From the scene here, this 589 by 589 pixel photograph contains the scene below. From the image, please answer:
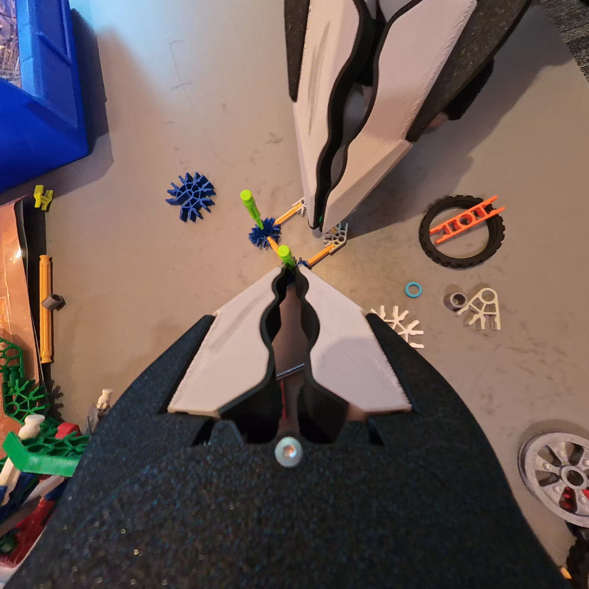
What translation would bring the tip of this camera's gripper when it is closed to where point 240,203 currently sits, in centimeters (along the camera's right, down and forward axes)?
(-4.0, -5.2, 3.1)

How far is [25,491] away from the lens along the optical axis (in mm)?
109

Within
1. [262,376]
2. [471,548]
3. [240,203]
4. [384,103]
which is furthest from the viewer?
[240,203]

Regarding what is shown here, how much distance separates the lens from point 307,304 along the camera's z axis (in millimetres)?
102

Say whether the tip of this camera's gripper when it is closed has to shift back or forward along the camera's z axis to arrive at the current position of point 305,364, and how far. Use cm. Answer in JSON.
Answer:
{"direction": "back", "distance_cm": 7.6}

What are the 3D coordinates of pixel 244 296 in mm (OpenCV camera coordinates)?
(-21, 1, 106)

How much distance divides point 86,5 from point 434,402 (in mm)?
440

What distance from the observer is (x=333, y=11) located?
0.100 meters

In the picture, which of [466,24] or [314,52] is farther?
[314,52]

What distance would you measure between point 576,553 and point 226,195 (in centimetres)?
27.9

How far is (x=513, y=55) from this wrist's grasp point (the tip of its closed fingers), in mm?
205

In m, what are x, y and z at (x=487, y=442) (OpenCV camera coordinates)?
(0.044, 0.034, 0.057)

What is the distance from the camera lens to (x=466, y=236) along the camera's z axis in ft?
0.498

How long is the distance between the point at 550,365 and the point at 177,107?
1.036ft

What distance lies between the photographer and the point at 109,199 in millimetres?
204

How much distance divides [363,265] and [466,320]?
0.221ft

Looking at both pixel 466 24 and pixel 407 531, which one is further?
pixel 466 24

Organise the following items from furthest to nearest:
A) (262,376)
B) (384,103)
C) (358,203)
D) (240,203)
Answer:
(240,203)
(358,203)
(384,103)
(262,376)

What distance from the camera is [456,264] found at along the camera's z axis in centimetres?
14.4

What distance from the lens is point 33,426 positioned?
0.103 meters

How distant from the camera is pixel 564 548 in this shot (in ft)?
0.396

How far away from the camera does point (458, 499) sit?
4.5 centimetres

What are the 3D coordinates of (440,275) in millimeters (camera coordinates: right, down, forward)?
(89, -12, 151)

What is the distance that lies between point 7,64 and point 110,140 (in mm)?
86

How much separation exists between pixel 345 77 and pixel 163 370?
141mm

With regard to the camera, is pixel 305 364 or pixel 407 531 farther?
pixel 305 364

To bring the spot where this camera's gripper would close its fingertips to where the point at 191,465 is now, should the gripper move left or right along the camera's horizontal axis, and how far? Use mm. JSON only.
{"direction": "left", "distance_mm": 21}
